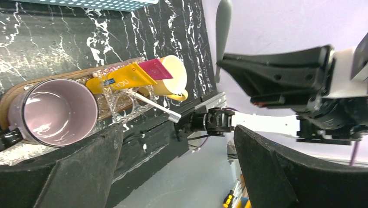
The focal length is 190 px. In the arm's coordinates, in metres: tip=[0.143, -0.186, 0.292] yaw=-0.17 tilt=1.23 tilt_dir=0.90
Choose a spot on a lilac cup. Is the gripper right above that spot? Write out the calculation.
Lilac cup: at (56, 112)
Where the gripper would land: (52, 125)
Error right in the picture ≈ 0.005 m
Error up in the picture ≈ 0.020 m
Picture right, in the arm's axes = (cos(yaw), sin(yaw)) = (cos(-0.17), sin(-0.17)) = (0.986, -0.169)
Picture up, in the arm's axes = (-sin(yaw), cos(yaw)) = (0.169, 0.986)
Move = error right × picture right + error up × picture up = 0.005 × (0.986, -0.169) + 0.020 × (0.169, 0.986) = (0.008, 0.019) m
Goal = tip + move = (0.143, -0.186) + (0.008, 0.019) = (0.151, -0.167) m
Length of the move = √(0.008² + 0.019²) = 0.021 m
Lined up (within 0.02 m)? 0.021 ≥ 0.02, so no
